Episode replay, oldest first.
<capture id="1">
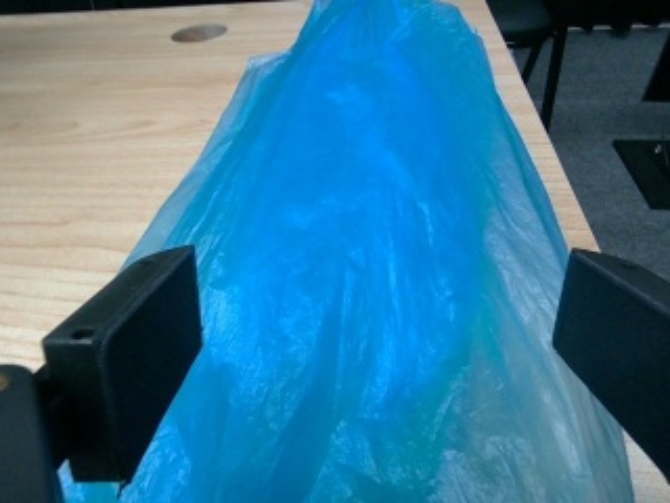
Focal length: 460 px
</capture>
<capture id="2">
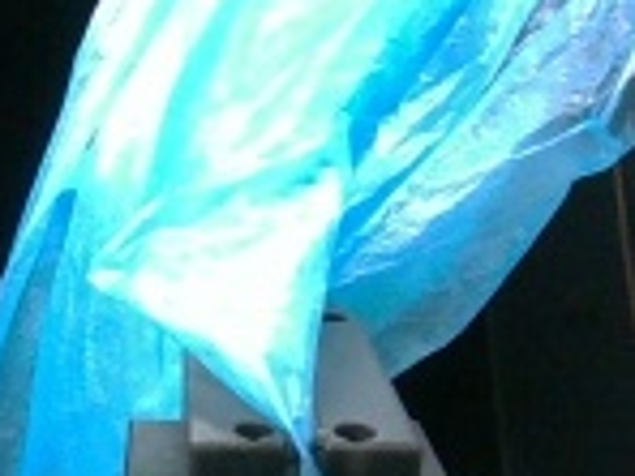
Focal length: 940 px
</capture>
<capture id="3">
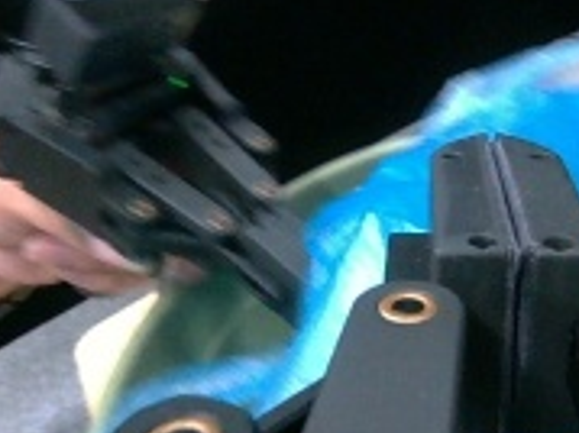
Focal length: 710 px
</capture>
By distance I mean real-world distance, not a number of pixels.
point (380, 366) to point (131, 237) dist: 17 cm
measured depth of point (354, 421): 6 cm
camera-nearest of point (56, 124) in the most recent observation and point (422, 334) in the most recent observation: point (422, 334) in the most recent observation
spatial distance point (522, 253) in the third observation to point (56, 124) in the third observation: 19 cm
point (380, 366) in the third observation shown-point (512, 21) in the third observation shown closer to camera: point (380, 366) in the third observation shown
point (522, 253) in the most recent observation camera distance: 8 cm
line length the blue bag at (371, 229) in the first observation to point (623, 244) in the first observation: 104 cm
